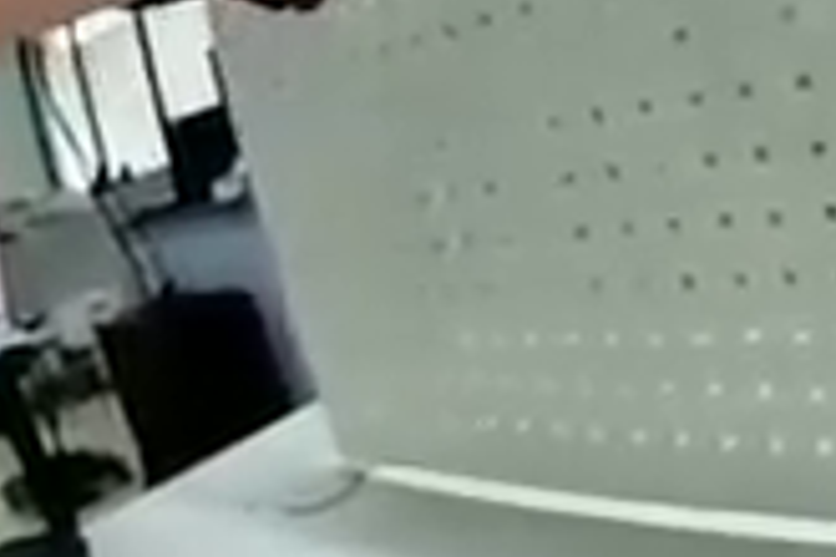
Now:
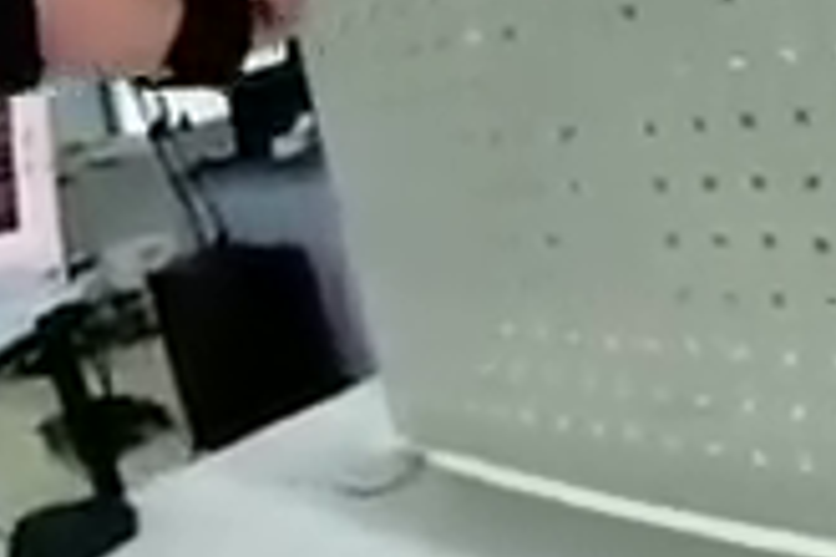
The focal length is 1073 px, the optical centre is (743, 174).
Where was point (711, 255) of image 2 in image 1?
[621, 243]
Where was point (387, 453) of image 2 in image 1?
[329, 471]
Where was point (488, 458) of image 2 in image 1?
[425, 466]
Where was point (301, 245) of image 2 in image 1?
[245, 290]
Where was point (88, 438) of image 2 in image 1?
[48, 495]
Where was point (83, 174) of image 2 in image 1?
[25, 231]
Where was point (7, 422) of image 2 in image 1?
out of view
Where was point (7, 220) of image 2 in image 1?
out of view
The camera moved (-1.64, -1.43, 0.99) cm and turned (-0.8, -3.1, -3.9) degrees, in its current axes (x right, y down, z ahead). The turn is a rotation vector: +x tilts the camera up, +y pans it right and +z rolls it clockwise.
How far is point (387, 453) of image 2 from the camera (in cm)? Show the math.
In image 1: (329, 471)
Lens distortion: too large to triangulate
Depth ≈ 66.9 cm
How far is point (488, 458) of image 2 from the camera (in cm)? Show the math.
In image 1: (425, 466)
Lens distortion: too large to triangulate
Depth ≈ 61.1 cm
